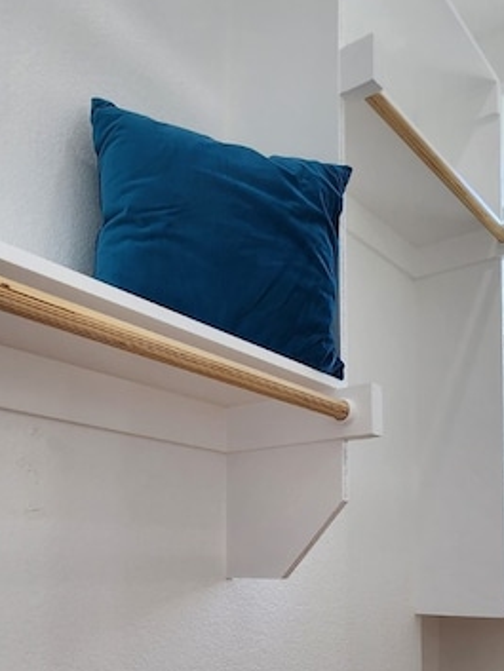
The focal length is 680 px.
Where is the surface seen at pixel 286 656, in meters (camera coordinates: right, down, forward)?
(0.06, 0.58, 1.14)

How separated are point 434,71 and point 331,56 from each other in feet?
2.08

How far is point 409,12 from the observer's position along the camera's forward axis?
5.41ft

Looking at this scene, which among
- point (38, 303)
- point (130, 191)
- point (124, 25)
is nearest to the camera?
point (38, 303)

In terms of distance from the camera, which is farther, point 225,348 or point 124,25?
point 124,25

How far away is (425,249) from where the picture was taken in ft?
5.65

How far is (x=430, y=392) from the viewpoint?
5.39 ft

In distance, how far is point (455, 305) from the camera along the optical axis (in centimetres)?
166

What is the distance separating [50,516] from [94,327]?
0.30 m

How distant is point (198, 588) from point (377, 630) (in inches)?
21.1

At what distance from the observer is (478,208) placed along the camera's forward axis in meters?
1.49

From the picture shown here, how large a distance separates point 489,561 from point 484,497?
15cm

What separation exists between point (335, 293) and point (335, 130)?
266 millimetres

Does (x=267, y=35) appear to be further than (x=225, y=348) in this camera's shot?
Yes

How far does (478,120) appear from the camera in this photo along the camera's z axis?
178 cm

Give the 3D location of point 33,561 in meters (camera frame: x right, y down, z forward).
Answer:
(-0.27, 0.29, 0.86)

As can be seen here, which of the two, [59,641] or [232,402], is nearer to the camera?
[59,641]

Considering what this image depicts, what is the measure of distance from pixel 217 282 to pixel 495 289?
883 mm

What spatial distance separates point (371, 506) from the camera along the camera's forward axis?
144cm

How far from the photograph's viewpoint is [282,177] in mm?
1049

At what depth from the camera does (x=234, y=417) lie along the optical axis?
3.66 feet

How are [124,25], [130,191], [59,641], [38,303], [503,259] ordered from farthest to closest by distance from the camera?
[503,259] > [124,25] > [130,191] > [59,641] > [38,303]

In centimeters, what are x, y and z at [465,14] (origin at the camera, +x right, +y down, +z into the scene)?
(66, -92, 229)
